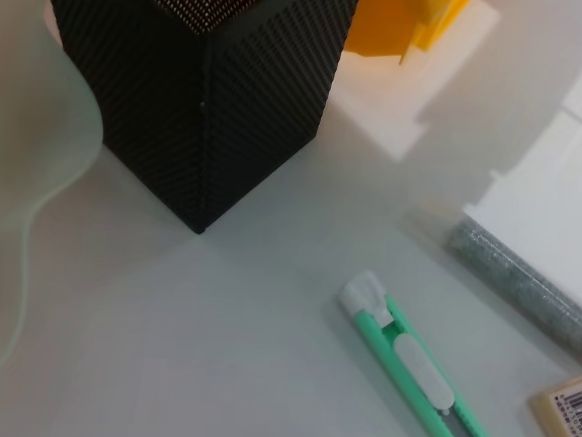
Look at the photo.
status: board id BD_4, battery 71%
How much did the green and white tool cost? I can't tell its price from the photo.
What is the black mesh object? It looks like a mesh pen holder.
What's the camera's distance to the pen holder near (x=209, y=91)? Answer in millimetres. 166mm
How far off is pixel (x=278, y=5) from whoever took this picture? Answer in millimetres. 163mm
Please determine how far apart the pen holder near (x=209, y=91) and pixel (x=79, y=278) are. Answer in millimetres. 102mm
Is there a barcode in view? Yes, part of a barcode is visible at the lower right.
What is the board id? The board id is BD_4.
